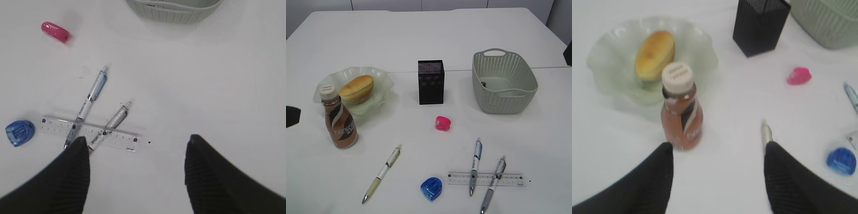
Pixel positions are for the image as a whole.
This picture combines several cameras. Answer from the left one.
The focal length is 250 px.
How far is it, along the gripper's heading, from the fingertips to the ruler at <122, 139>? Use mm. Roughly 227 millimeters ahead of the tips.
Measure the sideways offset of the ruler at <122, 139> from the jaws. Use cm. I'd say 1.8 centimeters to the left.
